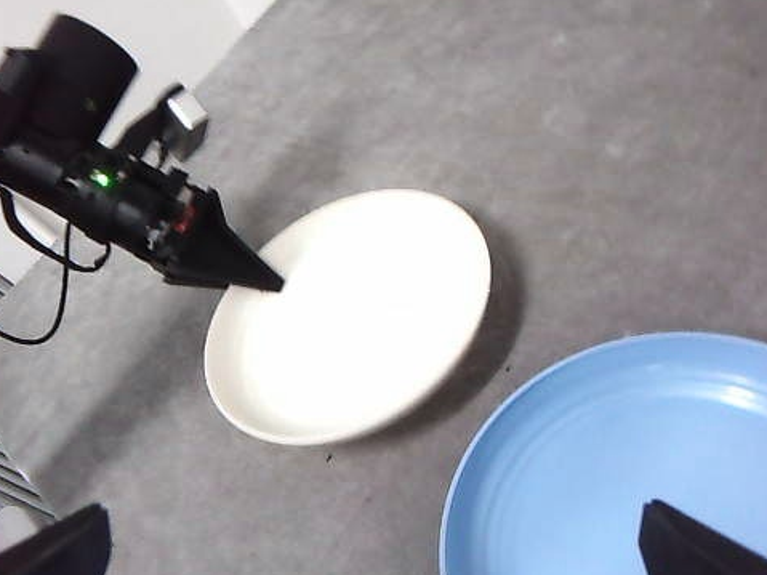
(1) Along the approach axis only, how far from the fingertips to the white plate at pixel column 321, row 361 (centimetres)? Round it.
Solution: 33
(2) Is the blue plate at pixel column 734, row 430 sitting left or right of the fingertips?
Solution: right
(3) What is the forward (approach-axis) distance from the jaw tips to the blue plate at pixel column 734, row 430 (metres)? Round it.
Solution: 0.19
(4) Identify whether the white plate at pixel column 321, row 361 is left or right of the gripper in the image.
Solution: left
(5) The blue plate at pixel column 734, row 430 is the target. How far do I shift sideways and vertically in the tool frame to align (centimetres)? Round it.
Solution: right by 16, down by 8
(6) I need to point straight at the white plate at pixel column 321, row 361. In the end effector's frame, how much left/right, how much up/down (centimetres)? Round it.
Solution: left by 4, down by 10
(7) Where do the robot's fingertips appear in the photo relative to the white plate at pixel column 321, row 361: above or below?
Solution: below
